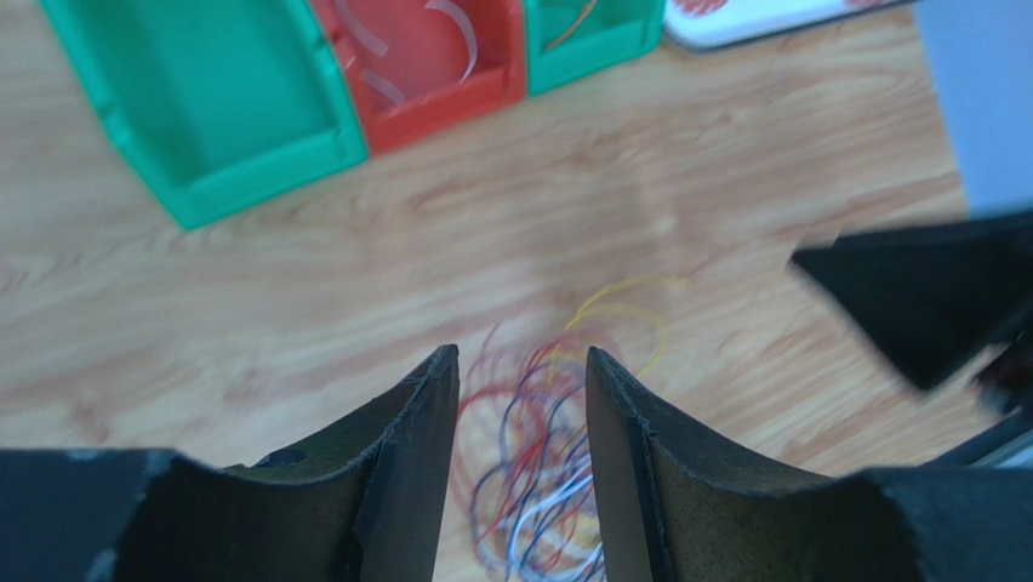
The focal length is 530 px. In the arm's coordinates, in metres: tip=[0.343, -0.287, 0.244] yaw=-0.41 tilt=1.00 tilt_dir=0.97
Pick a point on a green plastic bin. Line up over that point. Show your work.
Green plastic bin: pixel (213, 81)
Going straight down, the gripper lands at: (429, 351)
Error right in the image ≈ -0.148 m
Error up in the image ≈ 0.177 m
Image right, in the arm's axes = (cos(yaw), sin(yaw)) = (cos(-0.41), sin(-0.41)) = (0.917, -0.399)
Image up, in the arm's axes = (-sin(yaw), cos(yaw)) = (0.399, 0.917)
Move = error right * image right + error up * image up = -0.148 * (0.917, -0.399) + 0.177 * (0.399, 0.917) = (-0.065, 0.221) m
Goal = tip + move = (0.343, -0.287) + (-0.065, 0.221) = (0.278, -0.066) m
Length of the move = sqrt((-0.065)^2 + 0.221^2) = 0.230 m
Lined up before moving (within 0.02 m)? 0.230 >= 0.02, so no
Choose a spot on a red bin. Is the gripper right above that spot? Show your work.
Red bin: pixel (432, 53)
Going straight down, the gripper lands at: (429, 351)
Error right in the image ≈ -0.005 m
Error up in the image ≈ 0.220 m
Image right, in the arm's axes = (cos(yaw), sin(yaw)) = (cos(-0.41), sin(-0.41)) = (0.917, -0.399)
Image up, in the arm's axes = (-sin(yaw), cos(yaw)) = (0.399, 0.917)
Move = error right * image right + error up * image up = -0.005 * (0.917, -0.399) + 0.220 * (0.399, 0.917) = (0.083, 0.204) m
Goal = tip + move = (0.343, -0.287) + (0.083, 0.204) = (0.426, -0.083) m
Length of the move = sqrt(0.083^2 + 0.204^2) = 0.220 m
Lined up (within 0.02 m)? 0.220 >= 0.02, so no
